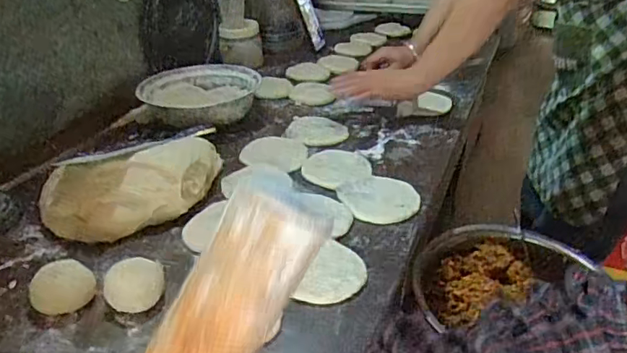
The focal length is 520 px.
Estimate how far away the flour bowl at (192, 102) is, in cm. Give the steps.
Opposite edges: (134, 93), (259, 85)
Actual size ≈ 23.3 cm
Apparent size = √((259 - 134)² + (93 - 85)²) = 125 px
Distance = focal length · actual size / apparent size = 520 · 23.3 / 125 = 96.9 cm
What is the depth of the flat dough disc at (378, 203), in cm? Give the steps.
Opposite edges: (336, 195), (420, 206)
Actual size ≈ 12.3 cm
Apparent size = √((420 - 336)² + (206 - 195)²) = 85 px
Distance = focal length · actual size / apparent size = 520 · 12.3 / 85 = 75.2 cm
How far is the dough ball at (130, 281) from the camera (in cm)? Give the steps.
Opposite edges: (103, 284), (164, 284)
Actual size ≈ 6.7 cm
Apparent size = 164 - 103 = 61 px
Distance = focal length · actual size / apparent size = 520 · 6.7 / 61 = 57.1 cm
